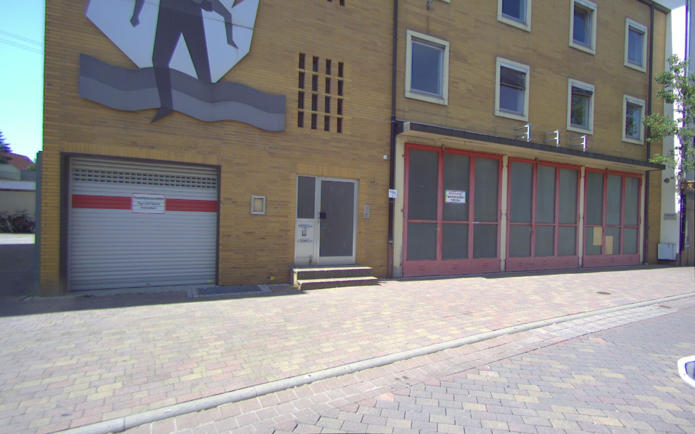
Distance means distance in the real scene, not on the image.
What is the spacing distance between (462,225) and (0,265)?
12286 millimetres

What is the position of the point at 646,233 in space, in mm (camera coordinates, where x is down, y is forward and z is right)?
(545, 14643, 12167)

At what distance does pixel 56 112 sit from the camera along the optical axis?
6.24m

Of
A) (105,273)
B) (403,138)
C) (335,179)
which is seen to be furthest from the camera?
(403,138)

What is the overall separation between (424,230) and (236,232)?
194 inches

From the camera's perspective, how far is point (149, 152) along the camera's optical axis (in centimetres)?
687

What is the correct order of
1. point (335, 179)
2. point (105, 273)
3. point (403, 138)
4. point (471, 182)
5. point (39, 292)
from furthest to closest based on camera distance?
point (471, 182) > point (403, 138) > point (335, 179) > point (105, 273) > point (39, 292)

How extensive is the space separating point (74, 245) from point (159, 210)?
5.05 ft

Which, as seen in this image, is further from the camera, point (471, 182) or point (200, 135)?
point (471, 182)

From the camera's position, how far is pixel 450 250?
1015 cm

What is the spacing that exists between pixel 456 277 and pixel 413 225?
1729 mm

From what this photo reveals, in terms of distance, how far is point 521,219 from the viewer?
11.3m

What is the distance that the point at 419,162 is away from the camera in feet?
31.5

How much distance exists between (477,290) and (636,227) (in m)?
10.9

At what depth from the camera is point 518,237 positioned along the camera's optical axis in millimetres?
11362

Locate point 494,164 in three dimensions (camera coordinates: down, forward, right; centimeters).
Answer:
(-162, 1080, 437)

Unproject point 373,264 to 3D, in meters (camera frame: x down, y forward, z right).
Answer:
(1.09, 9.02, 0.58)

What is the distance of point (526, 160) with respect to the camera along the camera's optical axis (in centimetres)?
1139

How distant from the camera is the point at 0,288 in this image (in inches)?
258

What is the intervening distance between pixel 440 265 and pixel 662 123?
421 inches

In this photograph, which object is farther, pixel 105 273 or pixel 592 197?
pixel 592 197

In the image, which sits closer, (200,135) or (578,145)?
(200,135)

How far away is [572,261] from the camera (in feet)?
41.0
